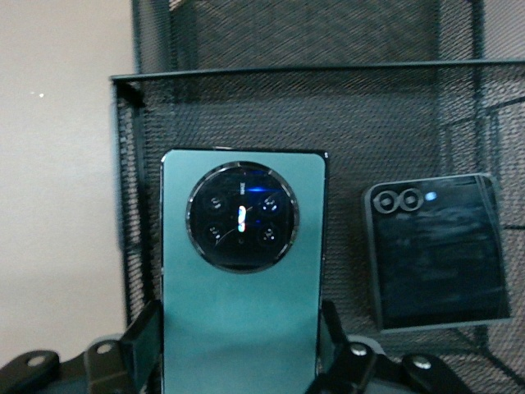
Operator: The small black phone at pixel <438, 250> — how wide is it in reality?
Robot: 2.8 inches.
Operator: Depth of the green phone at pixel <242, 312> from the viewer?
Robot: 5.6 inches.
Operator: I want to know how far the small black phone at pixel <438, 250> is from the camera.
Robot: 6.8 inches.
